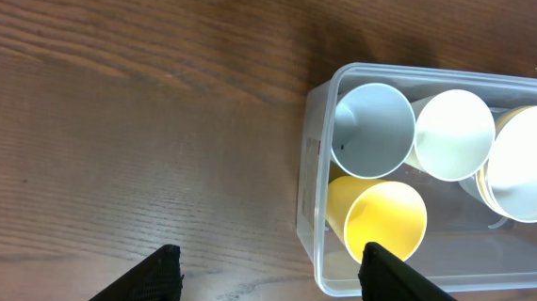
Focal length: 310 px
The gripper must shift which way to line up with the white cup at x=373, y=127, left or right? Use a full sentence. Compared with the jaws, the white cup at x=373, y=127 is off to the right.
Measure the gap from the fingertips to the yellow cup at x=376, y=207. Reply in plain English. Straight-line range from the fingertips to the yellow cup at x=376, y=207: 23.7 cm.
In this picture, how far from the camera is the white cup at x=373, y=127? Use a full sentence. The range from the camera to the white cup at x=373, y=127 is 29.6 cm.
how far is the container at x=479, y=254 off the gripper centerline, left or right? Use a full sentence. Relative to the jaws, the side-to-side position of the container at x=479, y=254 is 25.9 cm to the right.
